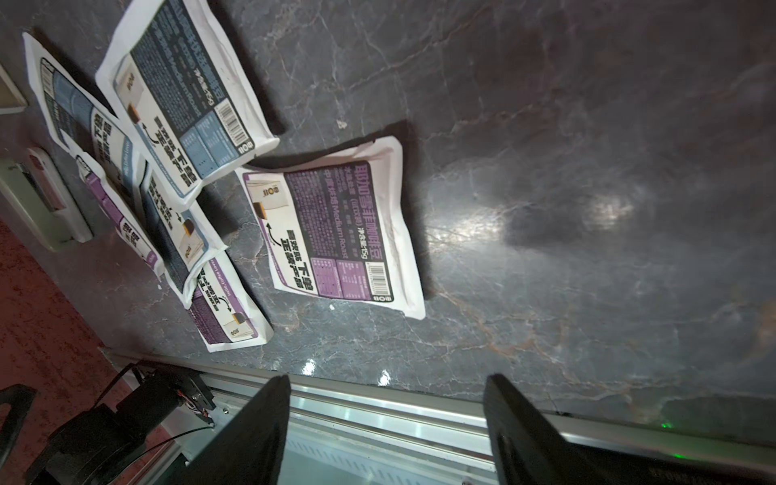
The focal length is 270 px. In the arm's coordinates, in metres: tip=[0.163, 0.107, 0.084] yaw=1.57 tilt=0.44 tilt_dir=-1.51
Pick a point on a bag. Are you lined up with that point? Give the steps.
Bag: at (327, 209)
Going straight down, the gripper lands at: (441, 272)
Gap right in the image ≈ -0.065 m
Gap up in the image ≈ 0.030 m
Image right, in the arm's axes = (cos(yaw), sin(yaw)) = (cos(1.57), sin(1.57)) = (0.001, 1.000)
Image up, in the arm's axes = (-sin(yaw), cos(yaw)) = (-1.000, 0.001)
Move = gap right · image right + gap up · image up = -0.065 · (0.001, 1.000) + 0.030 · (-1.000, 0.001) = (-0.030, -0.065) m
Target = tip + move = (0.163, 0.107) + (-0.030, -0.065) = (0.133, 0.042) m
Length of the move = √((-0.030)² + (-0.065)²) = 0.072 m
Lined up (within 0.02 m)? 0.072 ≥ 0.02, so no
